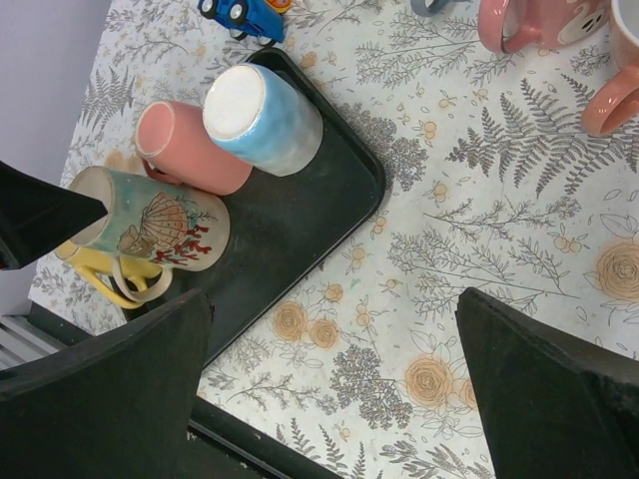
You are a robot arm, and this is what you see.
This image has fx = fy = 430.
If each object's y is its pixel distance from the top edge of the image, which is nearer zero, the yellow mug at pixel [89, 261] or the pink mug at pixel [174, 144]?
The pink mug
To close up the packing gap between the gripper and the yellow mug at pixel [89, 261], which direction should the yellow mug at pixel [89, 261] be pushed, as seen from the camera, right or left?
Right
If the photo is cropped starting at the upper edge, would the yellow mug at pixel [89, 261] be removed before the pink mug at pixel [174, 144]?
No
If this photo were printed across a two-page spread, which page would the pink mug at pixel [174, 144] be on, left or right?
Left
